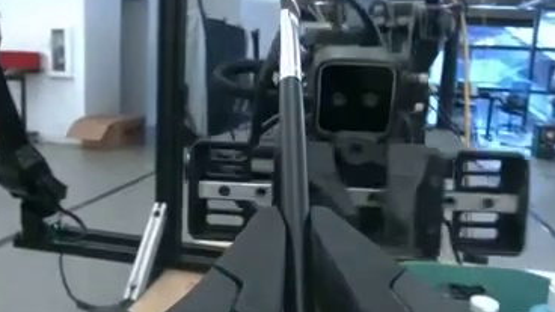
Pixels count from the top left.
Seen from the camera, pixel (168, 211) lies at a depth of 0.751m.
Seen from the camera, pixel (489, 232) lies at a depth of 0.273m.
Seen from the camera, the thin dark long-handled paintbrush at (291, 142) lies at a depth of 0.115m.
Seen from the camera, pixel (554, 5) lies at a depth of 5.196m.
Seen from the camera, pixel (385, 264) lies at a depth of 0.077m.
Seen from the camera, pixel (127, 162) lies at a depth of 4.806m.
